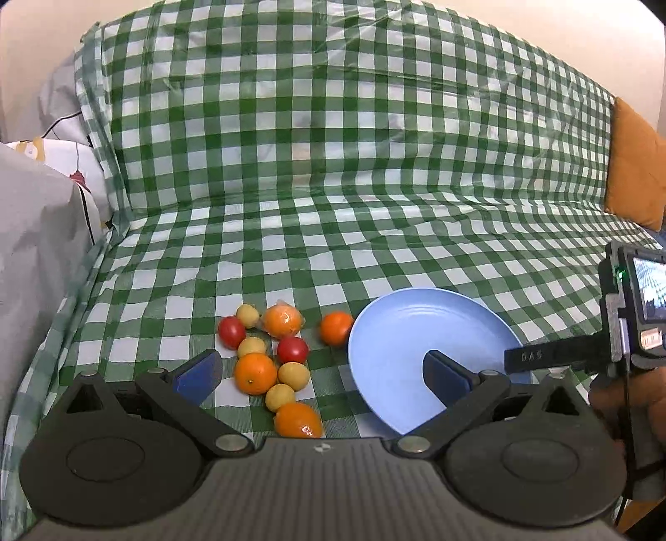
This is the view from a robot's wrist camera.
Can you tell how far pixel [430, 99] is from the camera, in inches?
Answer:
About 20 inches from the camera.
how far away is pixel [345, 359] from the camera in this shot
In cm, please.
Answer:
Its depth is about 31 centimeters.
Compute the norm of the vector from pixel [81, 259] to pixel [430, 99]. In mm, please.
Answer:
Estimated: 673 millimeters.
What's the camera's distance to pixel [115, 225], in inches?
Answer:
Approximately 17 inches.
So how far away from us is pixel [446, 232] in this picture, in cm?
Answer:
Roughly 49 centimeters.
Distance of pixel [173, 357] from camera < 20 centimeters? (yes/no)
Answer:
no
